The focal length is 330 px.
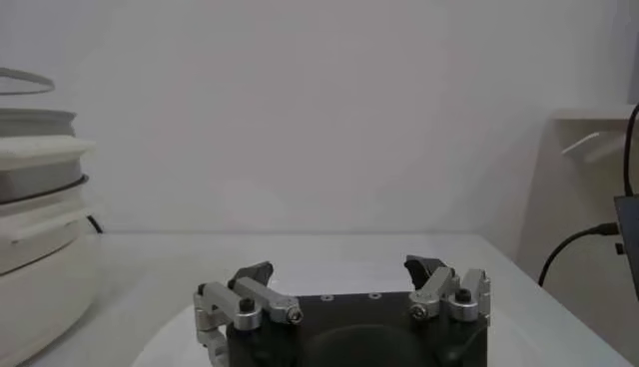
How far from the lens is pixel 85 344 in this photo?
1.027ft

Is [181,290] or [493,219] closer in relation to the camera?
[181,290]

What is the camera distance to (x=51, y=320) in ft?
0.99

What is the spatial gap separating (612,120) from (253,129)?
1.736 ft

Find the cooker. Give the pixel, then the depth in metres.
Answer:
[40,229], 0.258 metres

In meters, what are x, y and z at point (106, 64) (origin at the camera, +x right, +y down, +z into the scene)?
(-0.367, -0.213, 0.553)

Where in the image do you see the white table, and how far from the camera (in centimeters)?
[319, 249], 53.6 centimeters

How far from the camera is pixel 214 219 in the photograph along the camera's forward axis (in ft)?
2.03

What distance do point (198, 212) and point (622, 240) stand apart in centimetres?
62.4

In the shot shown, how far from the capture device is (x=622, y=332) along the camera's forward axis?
18.75 inches

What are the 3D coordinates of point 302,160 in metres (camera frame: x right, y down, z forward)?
(-0.035, -0.052, 0.579)

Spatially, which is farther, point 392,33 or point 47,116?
point 392,33

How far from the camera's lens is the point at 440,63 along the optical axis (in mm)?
524

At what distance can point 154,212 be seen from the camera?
620 mm

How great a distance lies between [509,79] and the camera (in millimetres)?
524

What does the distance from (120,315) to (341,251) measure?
0.30m

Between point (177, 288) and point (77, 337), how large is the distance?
0.374 feet

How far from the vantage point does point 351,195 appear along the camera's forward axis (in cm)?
59.2

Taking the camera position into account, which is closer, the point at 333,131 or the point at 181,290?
the point at 181,290
